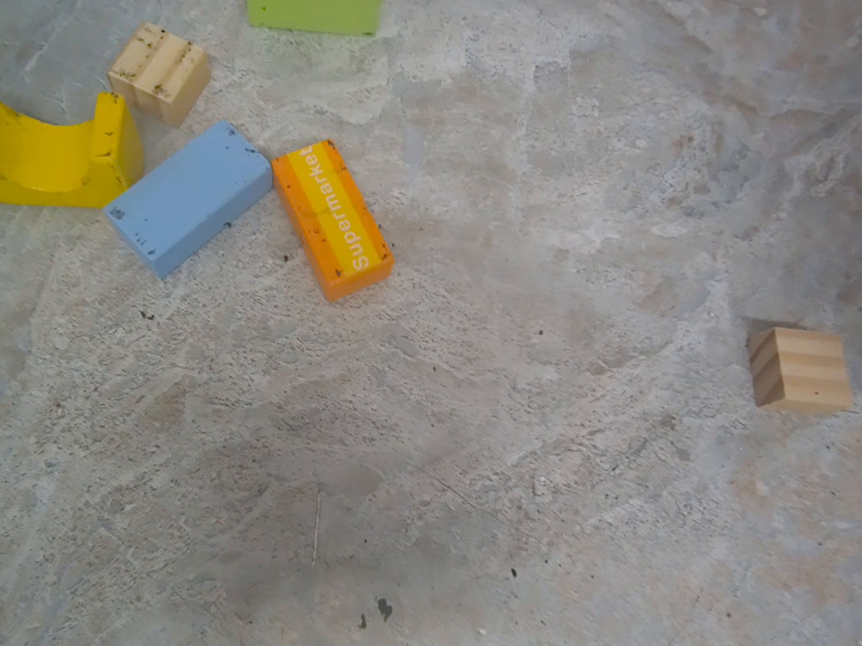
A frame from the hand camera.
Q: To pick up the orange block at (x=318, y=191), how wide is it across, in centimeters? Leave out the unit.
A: 2.9
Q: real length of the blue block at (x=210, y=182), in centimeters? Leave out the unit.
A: 6.1
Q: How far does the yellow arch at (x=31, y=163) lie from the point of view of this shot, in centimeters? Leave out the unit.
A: 20.0
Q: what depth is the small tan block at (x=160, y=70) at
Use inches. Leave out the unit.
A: 8.5
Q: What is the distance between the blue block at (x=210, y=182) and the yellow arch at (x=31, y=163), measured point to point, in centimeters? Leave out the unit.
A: 6.8
